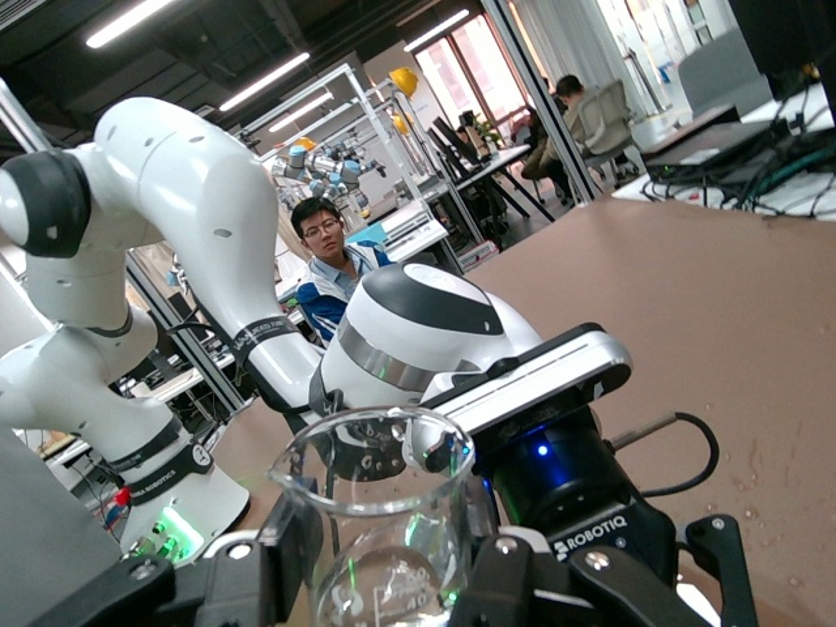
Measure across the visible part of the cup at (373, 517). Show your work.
Real size ≈ 4.2 cm
Opposite edges: (298, 517), (465, 517)
Apparent size = 465 - 298 = 167 px
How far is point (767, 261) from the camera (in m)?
0.644
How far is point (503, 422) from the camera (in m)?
0.177
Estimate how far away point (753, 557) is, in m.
0.339
